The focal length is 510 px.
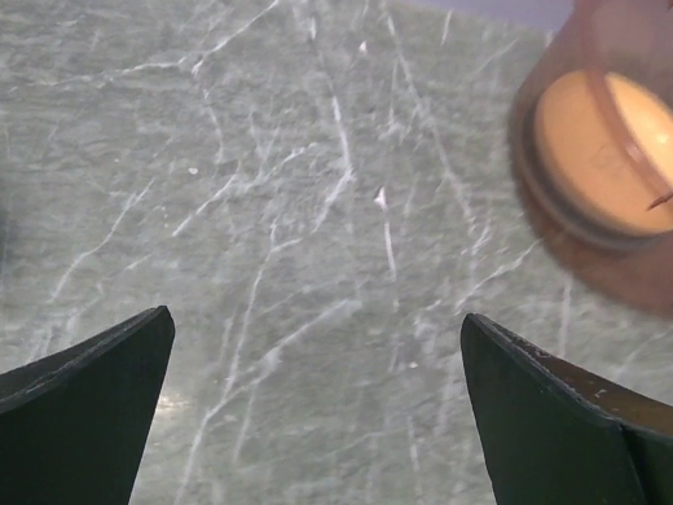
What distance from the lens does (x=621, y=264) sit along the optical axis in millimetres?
492

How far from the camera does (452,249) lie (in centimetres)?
49.4

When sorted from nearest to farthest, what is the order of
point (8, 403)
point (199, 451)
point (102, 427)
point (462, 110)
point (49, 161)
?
point (8, 403) → point (102, 427) → point (199, 451) → point (49, 161) → point (462, 110)

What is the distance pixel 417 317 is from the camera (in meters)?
0.453

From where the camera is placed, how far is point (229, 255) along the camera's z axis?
42.8cm

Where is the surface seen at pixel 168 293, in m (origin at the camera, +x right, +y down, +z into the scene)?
(-0.133, 0.032, 0.401)

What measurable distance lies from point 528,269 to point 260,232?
0.270 metres

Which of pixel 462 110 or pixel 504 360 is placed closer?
pixel 504 360

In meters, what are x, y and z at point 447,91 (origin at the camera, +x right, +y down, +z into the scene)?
(0.127, -0.185, 0.584)

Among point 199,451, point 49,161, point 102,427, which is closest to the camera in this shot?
point 102,427

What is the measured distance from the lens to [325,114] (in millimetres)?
519

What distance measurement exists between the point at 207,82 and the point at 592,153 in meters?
0.364

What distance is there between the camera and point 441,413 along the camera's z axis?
422mm

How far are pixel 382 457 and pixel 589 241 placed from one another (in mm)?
315

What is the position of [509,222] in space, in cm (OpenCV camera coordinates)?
(18.0, -3.2, 52.8)

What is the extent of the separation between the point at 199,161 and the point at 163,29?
0.519 feet

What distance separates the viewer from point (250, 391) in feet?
1.268

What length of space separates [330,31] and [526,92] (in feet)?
0.757

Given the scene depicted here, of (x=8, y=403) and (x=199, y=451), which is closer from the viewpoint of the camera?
(x=8, y=403)

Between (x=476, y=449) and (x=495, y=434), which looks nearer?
(x=495, y=434)

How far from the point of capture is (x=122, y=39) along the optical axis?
1.601ft

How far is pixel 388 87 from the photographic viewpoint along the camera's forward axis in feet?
1.838

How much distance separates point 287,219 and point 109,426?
35.5 centimetres
